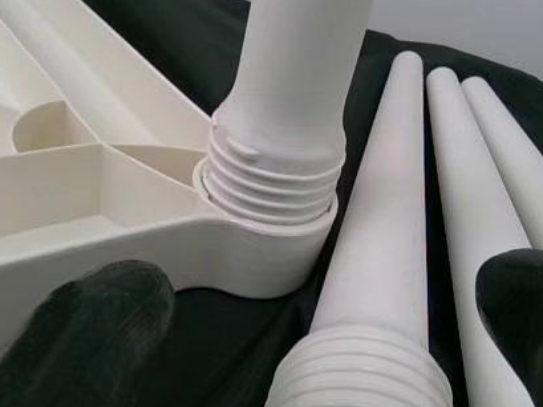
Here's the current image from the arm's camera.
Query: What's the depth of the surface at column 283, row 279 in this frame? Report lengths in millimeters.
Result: 172
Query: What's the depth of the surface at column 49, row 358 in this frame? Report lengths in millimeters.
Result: 62
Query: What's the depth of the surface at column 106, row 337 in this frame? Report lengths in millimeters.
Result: 70
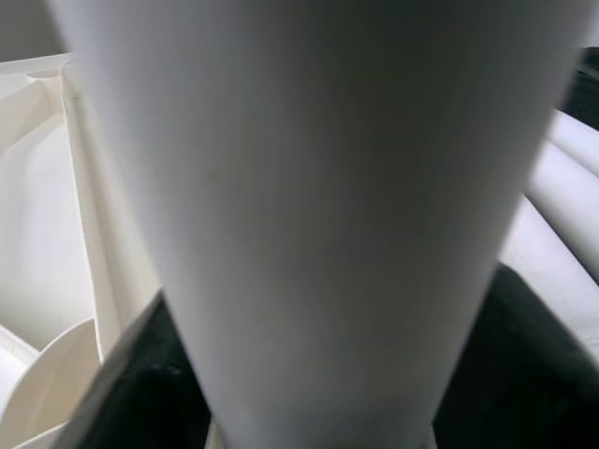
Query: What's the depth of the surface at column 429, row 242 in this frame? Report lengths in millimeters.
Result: 54
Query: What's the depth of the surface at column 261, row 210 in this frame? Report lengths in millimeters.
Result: 51
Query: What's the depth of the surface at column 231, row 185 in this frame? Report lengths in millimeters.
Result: 51
